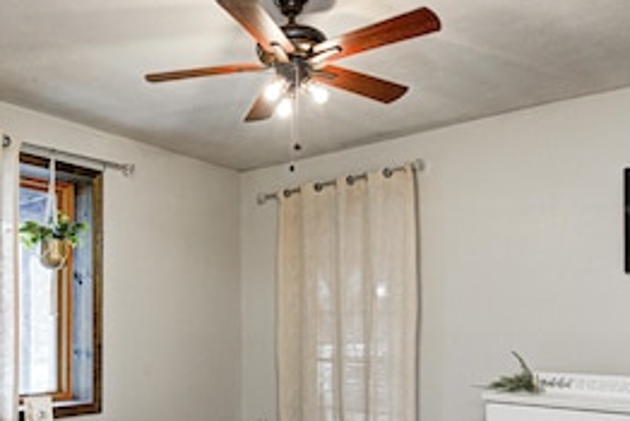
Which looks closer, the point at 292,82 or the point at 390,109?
the point at 292,82

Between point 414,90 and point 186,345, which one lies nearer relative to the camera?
point 414,90

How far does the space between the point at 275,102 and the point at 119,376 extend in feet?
7.35

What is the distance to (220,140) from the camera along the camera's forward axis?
4371 mm

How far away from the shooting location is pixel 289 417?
4.52 meters

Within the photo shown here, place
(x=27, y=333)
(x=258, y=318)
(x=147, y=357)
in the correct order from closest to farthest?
(x=27, y=333) → (x=147, y=357) → (x=258, y=318)

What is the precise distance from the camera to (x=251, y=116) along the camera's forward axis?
9.49 feet

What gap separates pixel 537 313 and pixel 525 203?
646mm

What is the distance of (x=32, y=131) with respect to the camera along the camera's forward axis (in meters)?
3.68

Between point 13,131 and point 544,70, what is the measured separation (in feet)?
9.20

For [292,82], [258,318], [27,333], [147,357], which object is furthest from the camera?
[258,318]

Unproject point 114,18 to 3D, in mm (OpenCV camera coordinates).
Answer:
(-824, -753, 2683)

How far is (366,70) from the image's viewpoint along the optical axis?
3327mm

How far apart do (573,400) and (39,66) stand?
118 inches

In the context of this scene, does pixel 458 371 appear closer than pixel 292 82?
No

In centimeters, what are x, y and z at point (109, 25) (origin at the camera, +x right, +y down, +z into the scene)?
(-86, -74, 274)

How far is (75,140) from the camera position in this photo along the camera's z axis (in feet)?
12.9

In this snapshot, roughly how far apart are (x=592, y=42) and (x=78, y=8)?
2.20 metres

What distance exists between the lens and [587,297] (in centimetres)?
373

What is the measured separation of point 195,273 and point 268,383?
3.36 ft

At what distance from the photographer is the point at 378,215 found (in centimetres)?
439

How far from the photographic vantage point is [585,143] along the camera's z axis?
386cm

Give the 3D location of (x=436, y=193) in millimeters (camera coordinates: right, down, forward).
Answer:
(737, -69, 4305)
